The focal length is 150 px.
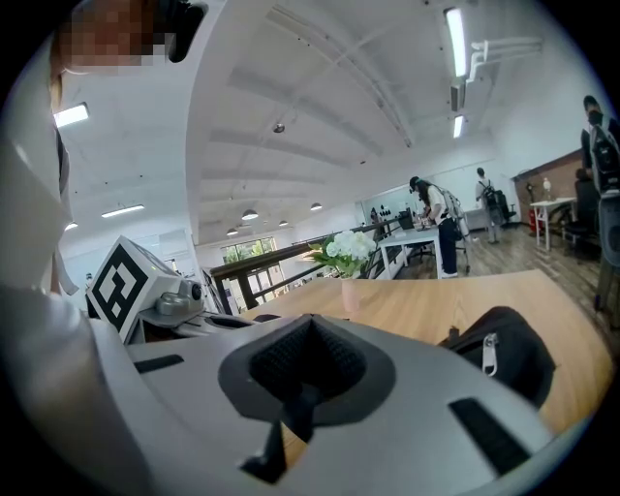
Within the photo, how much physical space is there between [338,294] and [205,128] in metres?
1.544

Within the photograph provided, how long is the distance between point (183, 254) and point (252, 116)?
14.973ft

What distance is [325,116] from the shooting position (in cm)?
264.0

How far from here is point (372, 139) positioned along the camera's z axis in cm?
370.4

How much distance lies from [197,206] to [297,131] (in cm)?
280.7

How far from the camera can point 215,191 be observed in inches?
160.06

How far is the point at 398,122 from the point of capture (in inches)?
107.19

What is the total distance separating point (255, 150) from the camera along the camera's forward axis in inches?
128.08

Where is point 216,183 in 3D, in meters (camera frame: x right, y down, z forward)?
(-2.853, -1.795, 3.752)

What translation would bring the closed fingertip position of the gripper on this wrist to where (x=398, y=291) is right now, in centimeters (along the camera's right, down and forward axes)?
(35.9, 14.1, 41.8)

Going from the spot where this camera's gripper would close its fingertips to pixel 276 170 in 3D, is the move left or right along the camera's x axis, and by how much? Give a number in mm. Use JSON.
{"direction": "left", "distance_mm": 1146}

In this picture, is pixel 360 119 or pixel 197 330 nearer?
pixel 197 330

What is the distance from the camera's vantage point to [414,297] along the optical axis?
0.436 metres

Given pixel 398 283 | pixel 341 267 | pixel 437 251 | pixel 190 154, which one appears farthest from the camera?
pixel 437 251

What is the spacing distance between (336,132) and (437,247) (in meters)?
3.600

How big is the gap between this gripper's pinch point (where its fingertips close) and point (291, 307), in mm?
599

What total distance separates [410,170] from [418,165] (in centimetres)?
36.8

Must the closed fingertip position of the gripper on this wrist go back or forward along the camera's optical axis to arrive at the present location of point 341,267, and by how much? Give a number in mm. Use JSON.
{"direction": "forward", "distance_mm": 375}

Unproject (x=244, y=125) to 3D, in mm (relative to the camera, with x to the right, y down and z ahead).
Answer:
(-1401, -2469, 2401)

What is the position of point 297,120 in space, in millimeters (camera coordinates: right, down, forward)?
(-302, -2710, 2654)

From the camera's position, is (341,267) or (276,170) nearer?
(341,267)

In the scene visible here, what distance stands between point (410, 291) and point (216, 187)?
5157 mm

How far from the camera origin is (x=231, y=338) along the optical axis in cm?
6.1

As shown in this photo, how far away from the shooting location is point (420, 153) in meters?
3.819

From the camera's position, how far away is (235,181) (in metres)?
4.038

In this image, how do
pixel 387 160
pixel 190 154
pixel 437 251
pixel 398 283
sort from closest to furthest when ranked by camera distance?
pixel 398 283
pixel 190 154
pixel 437 251
pixel 387 160

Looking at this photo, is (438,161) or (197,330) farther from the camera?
(438,161)
